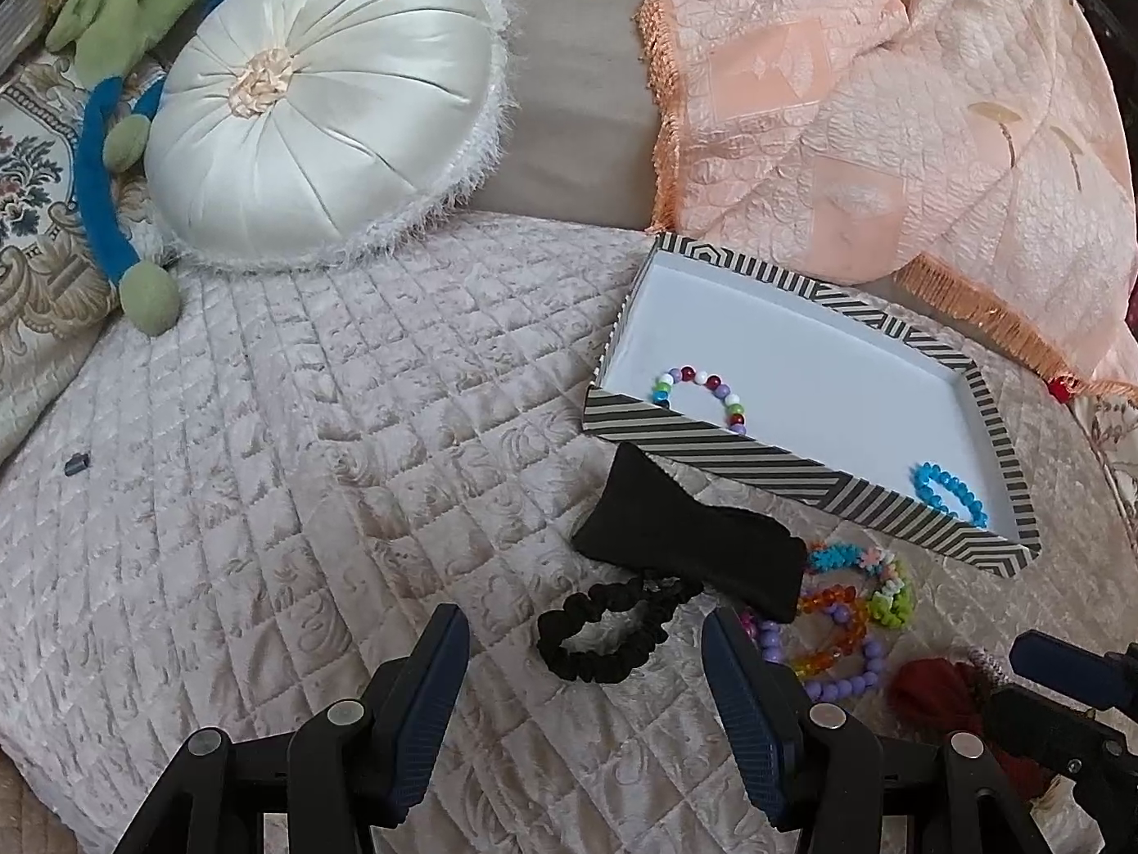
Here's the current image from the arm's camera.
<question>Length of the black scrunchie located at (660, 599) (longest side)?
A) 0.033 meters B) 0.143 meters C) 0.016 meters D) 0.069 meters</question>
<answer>D</answer>
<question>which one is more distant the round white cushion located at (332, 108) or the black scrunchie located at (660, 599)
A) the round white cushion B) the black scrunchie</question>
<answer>A</answer>
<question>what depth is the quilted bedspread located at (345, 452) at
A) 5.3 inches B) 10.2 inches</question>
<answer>B</answer>
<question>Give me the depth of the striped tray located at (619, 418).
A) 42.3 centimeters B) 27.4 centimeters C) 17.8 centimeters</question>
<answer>B</answer>
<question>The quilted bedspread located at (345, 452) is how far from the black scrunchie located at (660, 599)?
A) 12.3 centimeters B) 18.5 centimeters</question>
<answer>B</answer>
